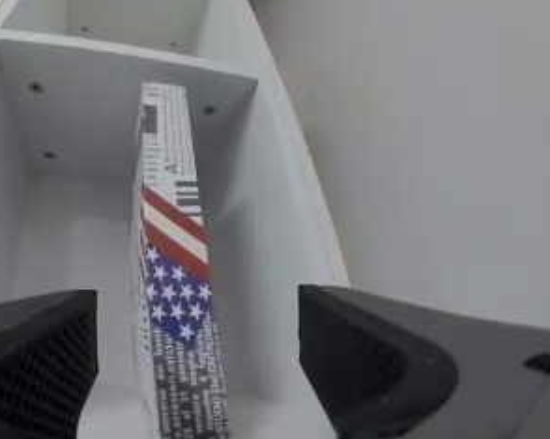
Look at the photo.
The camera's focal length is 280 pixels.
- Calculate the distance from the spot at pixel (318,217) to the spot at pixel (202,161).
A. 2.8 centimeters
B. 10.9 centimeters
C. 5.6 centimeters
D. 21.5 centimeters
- D. 21.5 centimeters
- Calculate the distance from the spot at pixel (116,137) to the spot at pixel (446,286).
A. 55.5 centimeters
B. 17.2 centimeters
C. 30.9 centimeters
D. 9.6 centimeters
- A. 55.5 centimeters
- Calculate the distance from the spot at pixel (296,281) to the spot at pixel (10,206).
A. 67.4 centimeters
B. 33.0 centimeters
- B. 33.0 centimeters
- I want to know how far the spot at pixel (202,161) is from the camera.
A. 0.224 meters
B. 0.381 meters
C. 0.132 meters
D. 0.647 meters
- B. 0.381 meters
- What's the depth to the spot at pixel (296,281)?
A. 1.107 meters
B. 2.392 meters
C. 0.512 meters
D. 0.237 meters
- D. 0.237 meters
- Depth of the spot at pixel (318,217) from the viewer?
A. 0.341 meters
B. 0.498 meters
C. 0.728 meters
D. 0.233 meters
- D. 0.233 meters
